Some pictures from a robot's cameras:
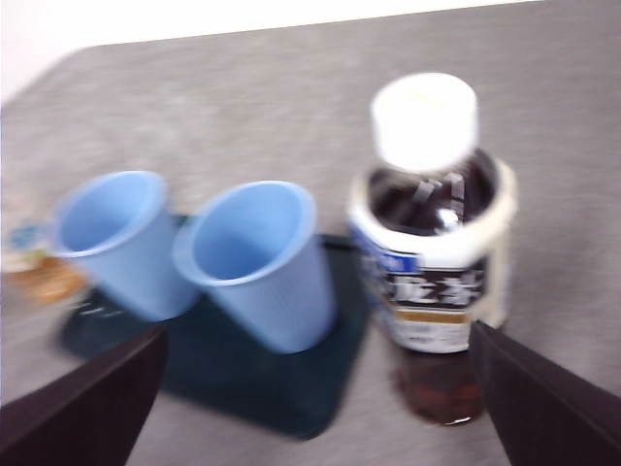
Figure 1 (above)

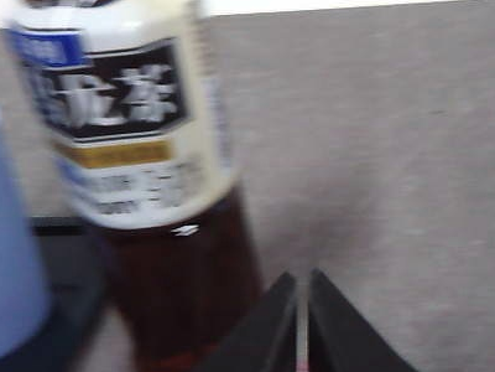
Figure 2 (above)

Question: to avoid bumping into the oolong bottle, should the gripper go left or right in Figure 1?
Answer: Left

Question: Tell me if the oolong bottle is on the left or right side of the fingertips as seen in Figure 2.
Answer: Left

